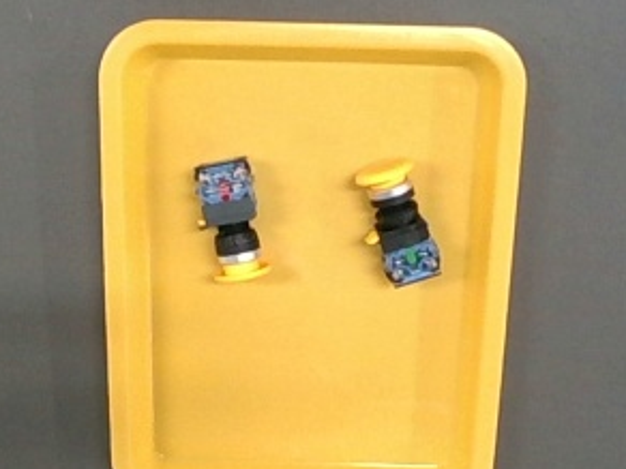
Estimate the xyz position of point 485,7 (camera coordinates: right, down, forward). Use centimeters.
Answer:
(10.9, -14.3, 53.2)

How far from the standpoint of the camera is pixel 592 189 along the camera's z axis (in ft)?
1.826

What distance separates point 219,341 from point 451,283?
164 mm

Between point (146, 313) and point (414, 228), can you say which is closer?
point (414, 228)

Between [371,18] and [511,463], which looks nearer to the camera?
[371,18]

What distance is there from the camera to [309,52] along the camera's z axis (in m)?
0.526

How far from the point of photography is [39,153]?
55.0cm

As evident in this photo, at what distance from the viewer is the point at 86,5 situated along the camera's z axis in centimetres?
53.1

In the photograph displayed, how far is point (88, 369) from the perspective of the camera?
1.908ft

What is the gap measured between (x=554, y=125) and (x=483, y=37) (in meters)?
0.080

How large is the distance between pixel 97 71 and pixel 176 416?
0.805 feet

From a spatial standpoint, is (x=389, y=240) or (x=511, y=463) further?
(x=511, y=463)

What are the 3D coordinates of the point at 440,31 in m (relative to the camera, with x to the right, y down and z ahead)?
(0.078, -0.124, 0.515)

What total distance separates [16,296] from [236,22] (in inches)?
9.60

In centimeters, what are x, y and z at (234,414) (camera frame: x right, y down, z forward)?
(-5.6, 12.9, 58.8)

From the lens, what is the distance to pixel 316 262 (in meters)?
0.565

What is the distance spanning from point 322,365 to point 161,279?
0.127 m

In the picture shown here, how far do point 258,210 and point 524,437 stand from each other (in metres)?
0.250

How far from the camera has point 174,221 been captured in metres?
0.558

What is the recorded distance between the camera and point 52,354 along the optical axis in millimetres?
579

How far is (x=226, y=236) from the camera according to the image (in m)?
0.532
